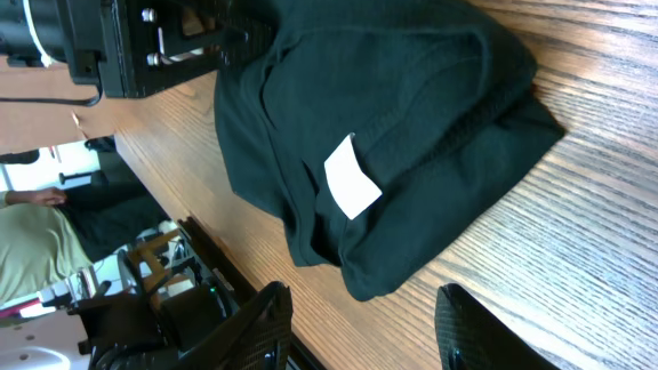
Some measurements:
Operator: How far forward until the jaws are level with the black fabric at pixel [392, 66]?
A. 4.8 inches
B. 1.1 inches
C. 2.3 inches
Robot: A.
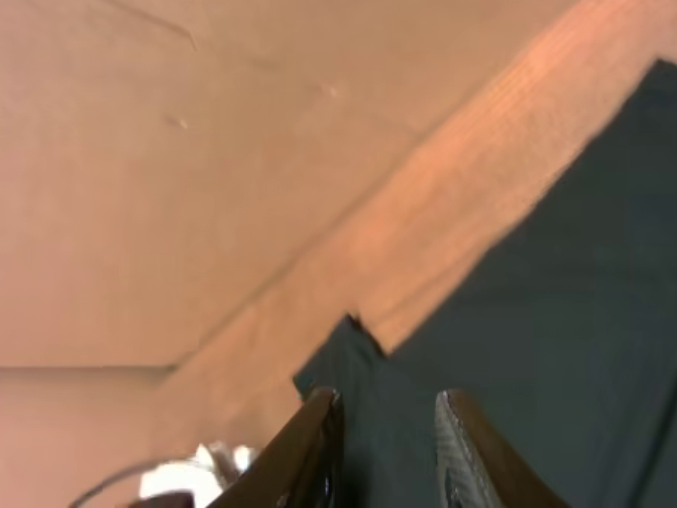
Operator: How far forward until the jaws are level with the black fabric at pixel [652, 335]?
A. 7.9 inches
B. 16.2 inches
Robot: A.
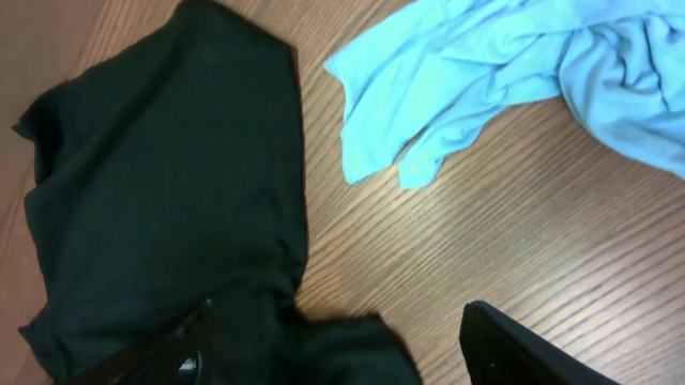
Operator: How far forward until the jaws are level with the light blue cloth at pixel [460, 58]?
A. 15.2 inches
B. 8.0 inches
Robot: B.
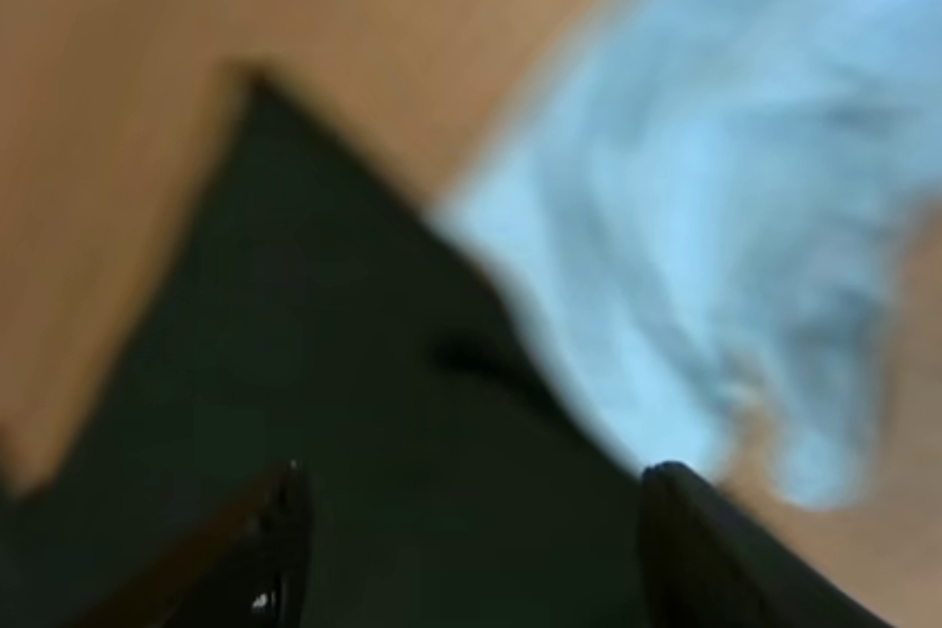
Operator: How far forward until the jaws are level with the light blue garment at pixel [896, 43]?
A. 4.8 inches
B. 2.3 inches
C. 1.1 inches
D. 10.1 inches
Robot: A.
